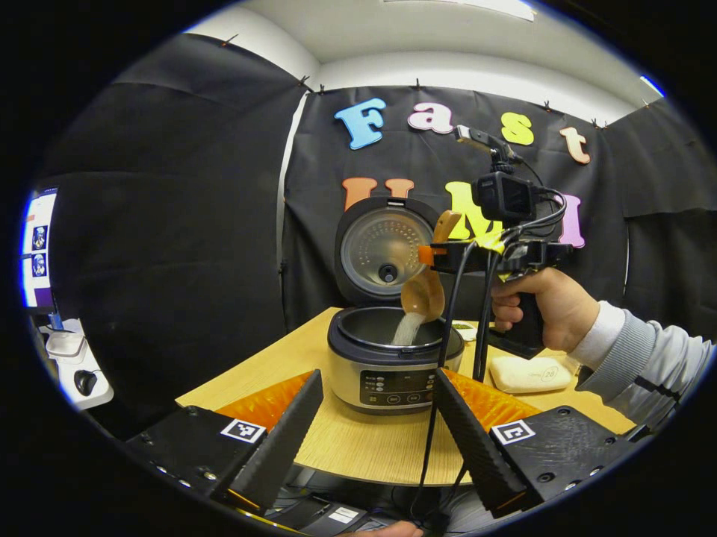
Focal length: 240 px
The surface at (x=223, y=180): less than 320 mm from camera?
No
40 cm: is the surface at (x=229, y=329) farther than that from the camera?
Yes
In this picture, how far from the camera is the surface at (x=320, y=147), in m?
About 0.997 m.
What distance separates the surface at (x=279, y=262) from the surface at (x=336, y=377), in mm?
Straight line: 847 mm.
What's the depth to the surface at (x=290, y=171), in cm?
Its depth is about 101.1 cm.
